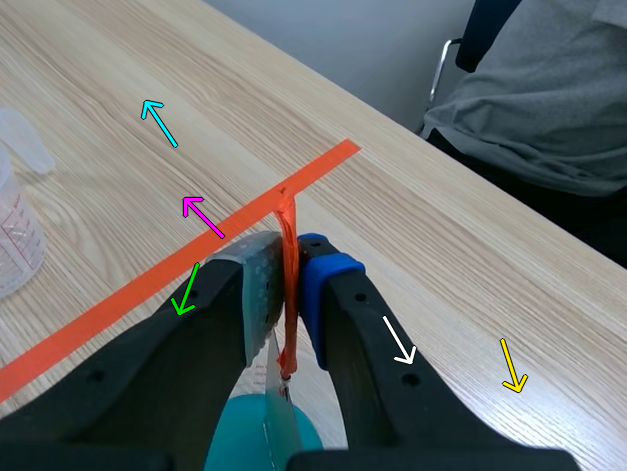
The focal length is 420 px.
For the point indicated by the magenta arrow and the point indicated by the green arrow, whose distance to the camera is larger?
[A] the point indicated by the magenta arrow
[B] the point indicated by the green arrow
[A] the point indicated by the magenta arrow
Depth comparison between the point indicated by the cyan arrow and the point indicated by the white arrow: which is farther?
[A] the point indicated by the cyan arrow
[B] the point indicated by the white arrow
[A] the point indicated by the cyan arrow
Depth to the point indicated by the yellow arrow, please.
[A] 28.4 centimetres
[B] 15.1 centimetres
[A] 28.4 centimetres
